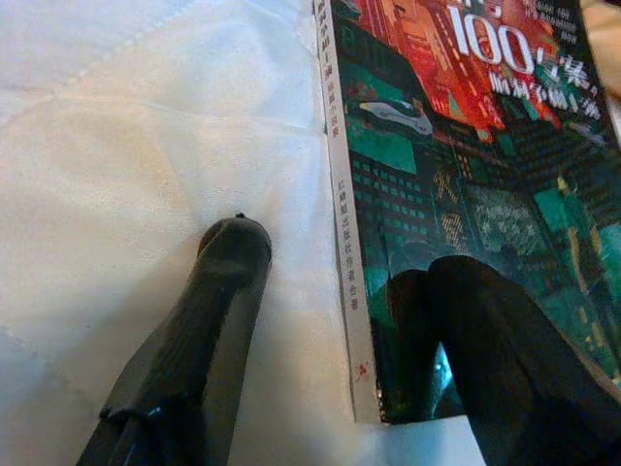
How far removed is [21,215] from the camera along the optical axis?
0.275 ft

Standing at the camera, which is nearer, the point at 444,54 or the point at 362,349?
the point at 362,349

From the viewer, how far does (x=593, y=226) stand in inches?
5.79

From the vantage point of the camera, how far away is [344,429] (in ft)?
0.307

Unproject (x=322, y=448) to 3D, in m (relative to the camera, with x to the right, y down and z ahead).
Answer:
(0.002, 0.049, 0.090)

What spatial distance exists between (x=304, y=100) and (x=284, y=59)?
1.6 centimetres

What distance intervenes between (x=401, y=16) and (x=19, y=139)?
0.414 ft

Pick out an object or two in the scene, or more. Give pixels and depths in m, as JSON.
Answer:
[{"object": "book", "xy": [466, 165], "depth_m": 0.131}]

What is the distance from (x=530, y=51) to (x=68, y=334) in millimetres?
195

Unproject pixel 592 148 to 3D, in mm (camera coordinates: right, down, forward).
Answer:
(116, -36, 165)

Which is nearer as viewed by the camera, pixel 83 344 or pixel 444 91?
pixel 83 344

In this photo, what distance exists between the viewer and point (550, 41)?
17.8 cm

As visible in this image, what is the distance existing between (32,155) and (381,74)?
0.101 m

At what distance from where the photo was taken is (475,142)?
0.450 ft

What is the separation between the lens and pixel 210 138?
0.108m

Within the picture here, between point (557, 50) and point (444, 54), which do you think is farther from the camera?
point (557, 50)

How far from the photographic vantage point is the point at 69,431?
0.074 m

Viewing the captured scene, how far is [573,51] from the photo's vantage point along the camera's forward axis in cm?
18.2
